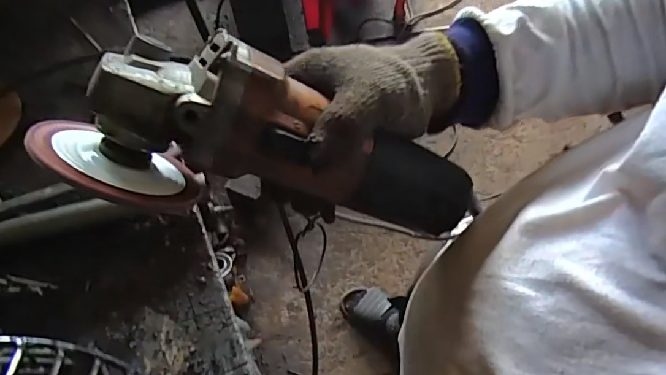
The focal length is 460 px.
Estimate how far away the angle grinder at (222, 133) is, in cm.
29.6
